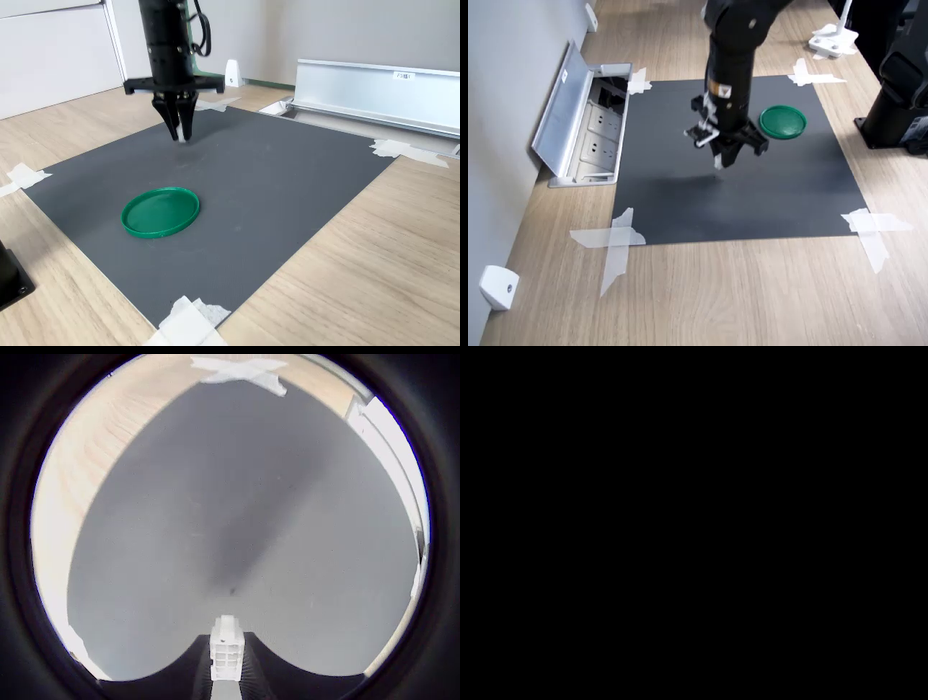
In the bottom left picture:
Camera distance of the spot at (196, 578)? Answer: approx. 11.2 cm
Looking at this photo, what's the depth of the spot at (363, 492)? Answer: approx. 11.6 cm
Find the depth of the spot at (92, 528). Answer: approx. 11.1 cm
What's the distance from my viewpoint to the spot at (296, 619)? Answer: approx. 11.3 cm
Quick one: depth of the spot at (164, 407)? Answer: approx. 11.4 cm
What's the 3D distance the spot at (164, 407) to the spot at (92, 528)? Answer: approx. 10.6 cm
